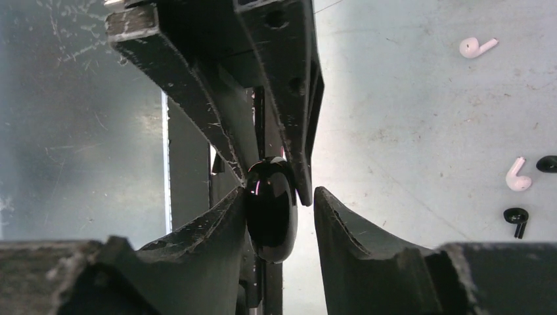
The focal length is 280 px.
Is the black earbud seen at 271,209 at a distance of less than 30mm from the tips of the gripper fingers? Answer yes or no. Yes
